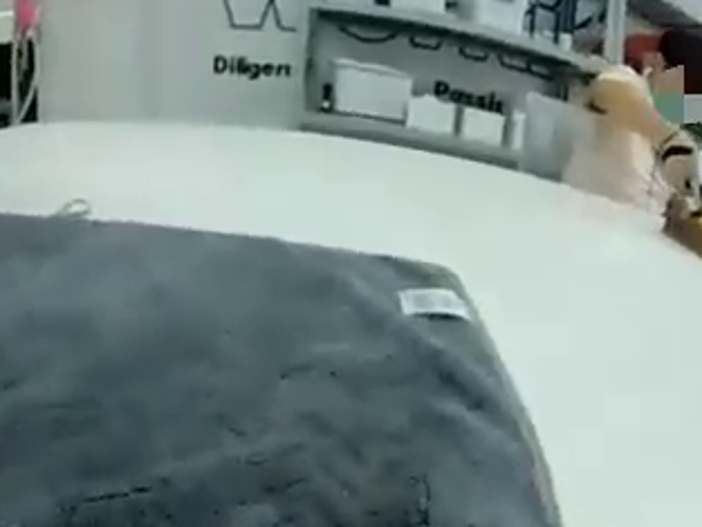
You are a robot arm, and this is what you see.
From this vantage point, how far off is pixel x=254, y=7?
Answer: About 249.1 centimeters
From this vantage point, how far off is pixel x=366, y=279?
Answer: About 34.6 centimeters
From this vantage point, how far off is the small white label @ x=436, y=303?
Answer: About 32.3 centimeters
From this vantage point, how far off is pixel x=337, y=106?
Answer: About 236.3 centimeters
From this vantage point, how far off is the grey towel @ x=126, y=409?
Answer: About 18.0 centimeters
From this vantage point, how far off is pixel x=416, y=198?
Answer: About 63.5 centimeters
